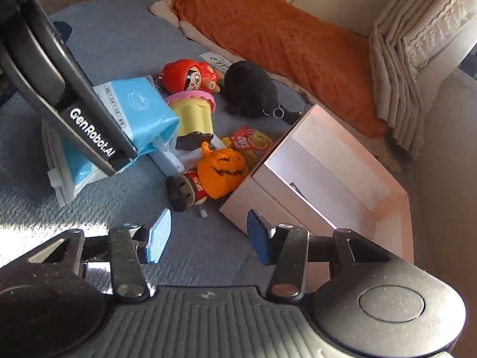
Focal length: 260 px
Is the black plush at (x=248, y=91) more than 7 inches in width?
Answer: No
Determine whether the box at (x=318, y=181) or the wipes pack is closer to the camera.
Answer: The wipes pack
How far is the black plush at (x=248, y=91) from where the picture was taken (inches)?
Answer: 13.7 inches
